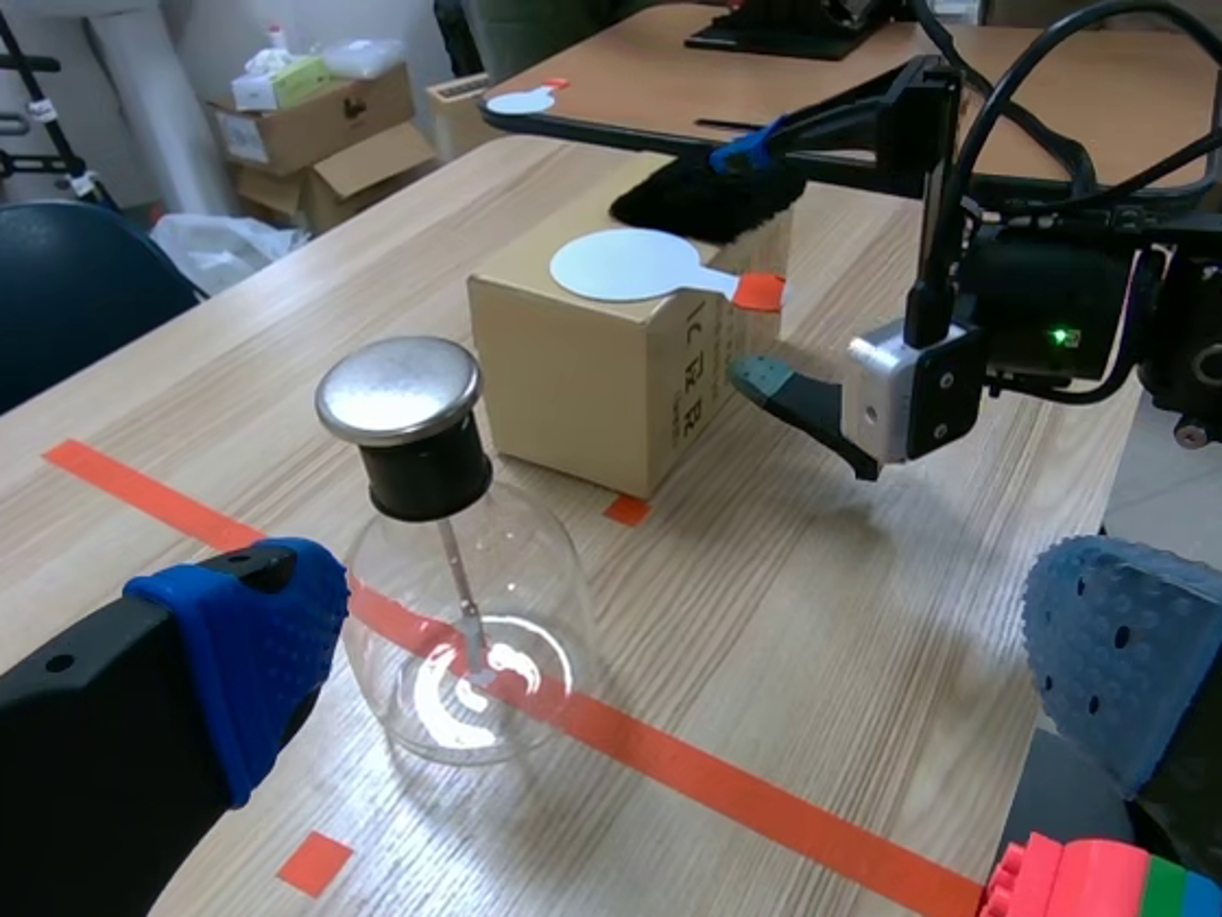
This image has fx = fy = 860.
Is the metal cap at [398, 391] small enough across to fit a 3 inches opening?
yes

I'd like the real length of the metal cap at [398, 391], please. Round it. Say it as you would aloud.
two inches

